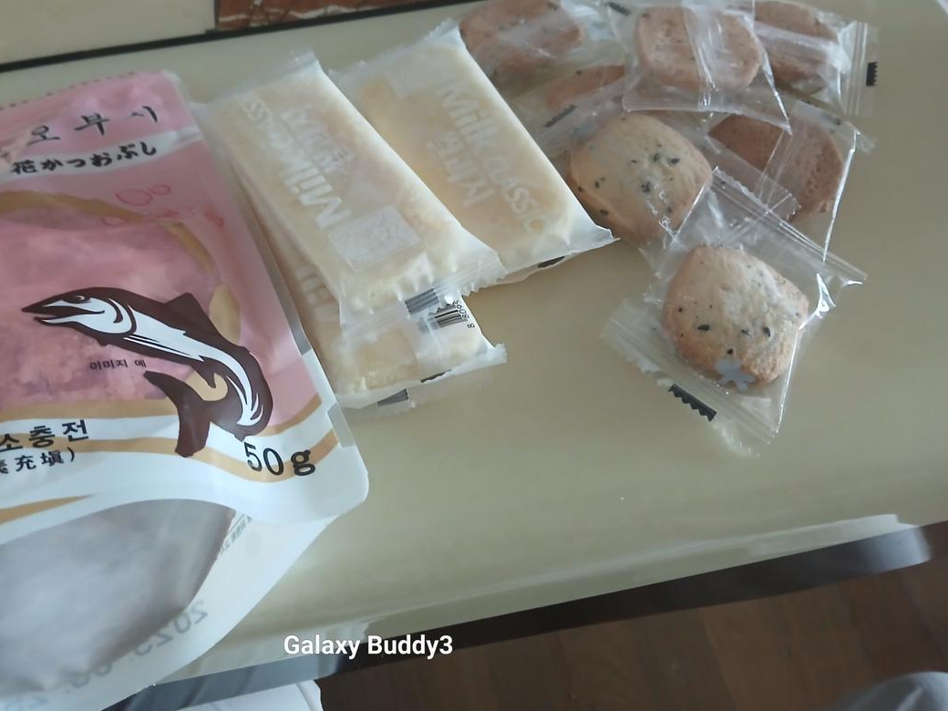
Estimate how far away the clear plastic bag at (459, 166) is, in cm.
33.4
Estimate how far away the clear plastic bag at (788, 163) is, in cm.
32.5
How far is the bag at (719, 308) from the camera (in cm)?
29.4
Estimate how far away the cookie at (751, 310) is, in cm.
29.4
